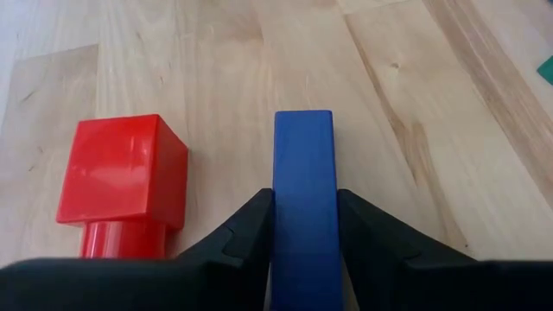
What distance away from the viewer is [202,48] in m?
0.148

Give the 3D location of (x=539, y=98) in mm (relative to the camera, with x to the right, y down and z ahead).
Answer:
(120, -27, 127)

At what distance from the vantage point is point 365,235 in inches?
3.07

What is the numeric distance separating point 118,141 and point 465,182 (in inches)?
5.44

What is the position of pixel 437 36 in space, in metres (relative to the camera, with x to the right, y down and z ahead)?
(0.082, -0.062, 0.142)

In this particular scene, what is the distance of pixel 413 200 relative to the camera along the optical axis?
11.6 centimetres

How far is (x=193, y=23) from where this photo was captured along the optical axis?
154 mm

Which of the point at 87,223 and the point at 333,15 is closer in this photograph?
the point at 87,223

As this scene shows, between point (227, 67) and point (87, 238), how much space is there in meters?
0.097

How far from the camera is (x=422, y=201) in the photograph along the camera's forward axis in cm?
11.6

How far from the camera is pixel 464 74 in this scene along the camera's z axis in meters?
0.134

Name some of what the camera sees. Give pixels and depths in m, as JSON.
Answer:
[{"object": "long blue block", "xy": [301, 187], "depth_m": 0.102}, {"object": "red block", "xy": [125, 187], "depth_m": 0.093}]

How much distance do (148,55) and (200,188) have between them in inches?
3.18

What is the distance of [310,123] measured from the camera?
11.1cm

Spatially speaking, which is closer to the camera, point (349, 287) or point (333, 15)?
point (349, 287)

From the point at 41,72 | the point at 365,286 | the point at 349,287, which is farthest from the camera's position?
the point at 41,72

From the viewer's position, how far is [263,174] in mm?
124

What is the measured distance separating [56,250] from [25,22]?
5.37 inches
